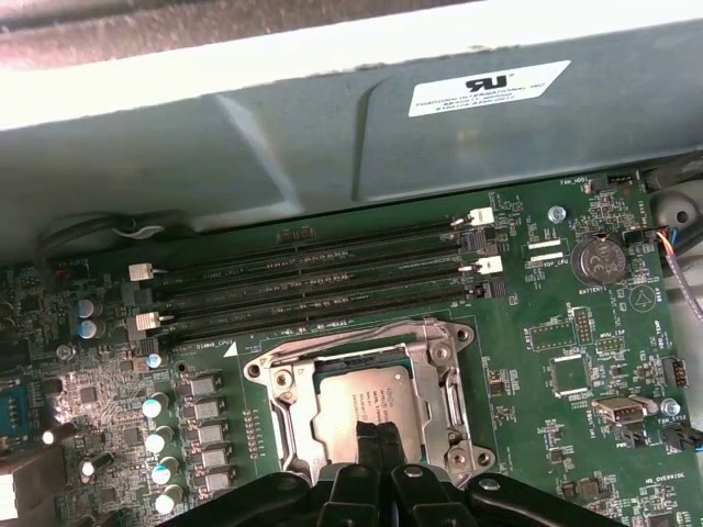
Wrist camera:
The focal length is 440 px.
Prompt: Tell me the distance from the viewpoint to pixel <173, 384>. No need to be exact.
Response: 19 centimeters.

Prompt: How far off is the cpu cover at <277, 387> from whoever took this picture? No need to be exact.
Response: 19 centimeters.

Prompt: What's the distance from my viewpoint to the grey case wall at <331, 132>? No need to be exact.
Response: 10 centimeters.

